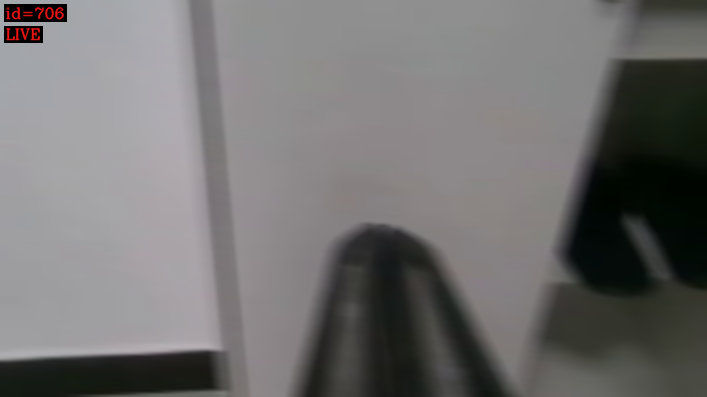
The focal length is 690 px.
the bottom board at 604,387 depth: 83.6 centimetres
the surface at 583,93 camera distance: 47.0 centimetres
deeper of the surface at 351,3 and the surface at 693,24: The surface at 693,24
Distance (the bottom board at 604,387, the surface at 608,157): 27.7 centimetres
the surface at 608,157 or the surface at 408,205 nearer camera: The surface at 408,205
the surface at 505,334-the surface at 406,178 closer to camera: The surface at 406,178
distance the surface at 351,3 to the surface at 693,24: 33.2 centimetres
